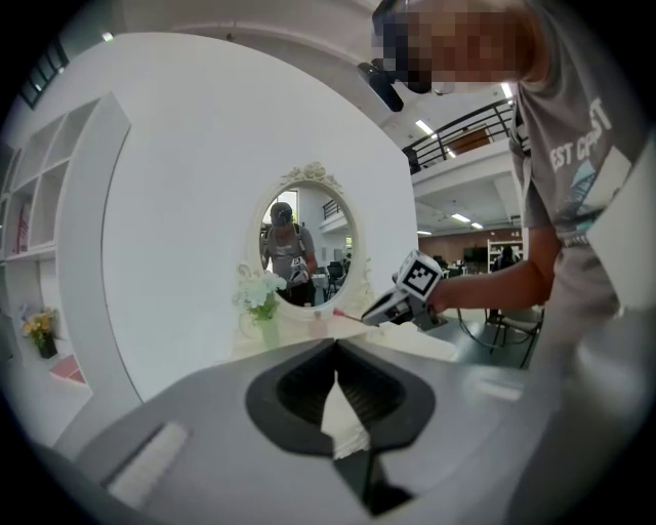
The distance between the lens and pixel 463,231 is 454 centimeters.
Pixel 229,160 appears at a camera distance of 52 centimeters.
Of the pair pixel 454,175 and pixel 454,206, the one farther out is pixel 454,206.
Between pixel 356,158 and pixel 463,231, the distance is 597 centimeters.
